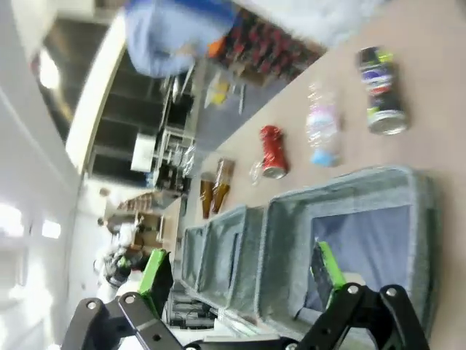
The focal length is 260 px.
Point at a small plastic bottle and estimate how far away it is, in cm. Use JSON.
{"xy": [321, 131], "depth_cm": 42.7}
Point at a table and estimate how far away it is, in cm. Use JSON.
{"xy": [432, 58], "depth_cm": 26.4}
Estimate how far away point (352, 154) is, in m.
0.404
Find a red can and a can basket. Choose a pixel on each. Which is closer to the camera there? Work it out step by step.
Red can: pixel (271, 151), depth ~ 58.4 cm
Can basket: pixel (350, 183), depth ~ 30.6 cm
Compare the depths: 30.6 < 58.4
Answer: can basket
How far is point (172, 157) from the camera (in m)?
5.054
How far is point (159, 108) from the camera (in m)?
5.548
